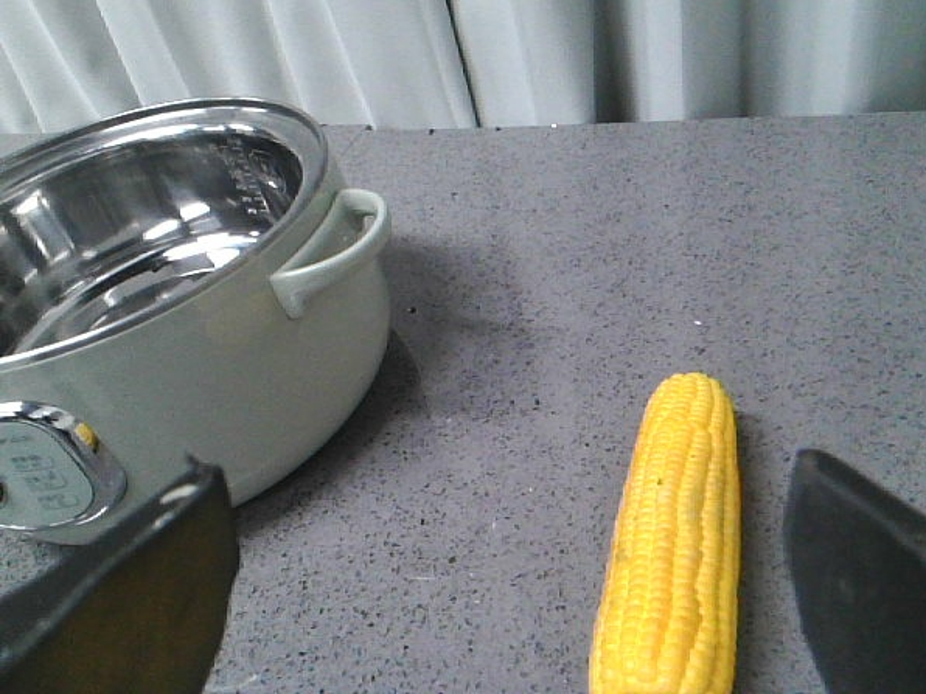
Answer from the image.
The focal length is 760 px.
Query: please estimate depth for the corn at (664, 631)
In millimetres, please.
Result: 255 mm
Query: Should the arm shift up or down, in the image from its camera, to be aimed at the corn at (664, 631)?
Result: Down
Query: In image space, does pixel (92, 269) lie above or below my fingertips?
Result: Above
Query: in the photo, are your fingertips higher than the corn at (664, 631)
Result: Yes
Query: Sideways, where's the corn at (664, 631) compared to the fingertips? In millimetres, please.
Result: Right: 54 mm
